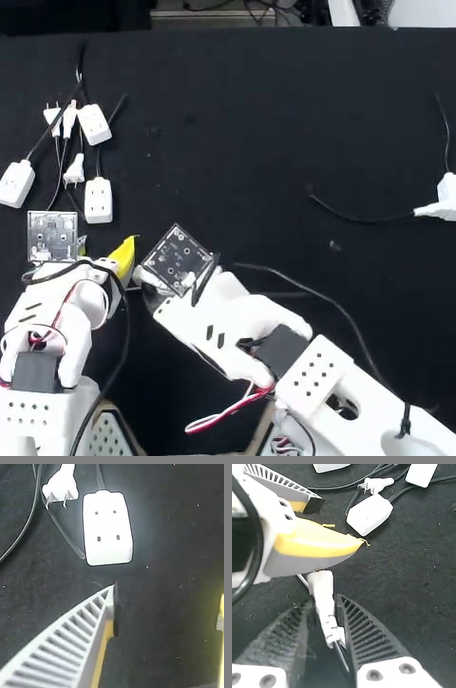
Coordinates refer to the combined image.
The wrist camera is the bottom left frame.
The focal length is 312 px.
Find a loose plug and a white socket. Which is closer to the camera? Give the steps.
Loose plug: at (61, 489), depth ≈ 22.4 cm
White socket: at (107, 526), depth ≈ 20.0 cm
Depths: 20.0 < 22.4
Closer to the camera: white socket
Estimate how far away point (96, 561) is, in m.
0.20
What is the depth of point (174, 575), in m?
0.21
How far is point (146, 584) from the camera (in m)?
0.20
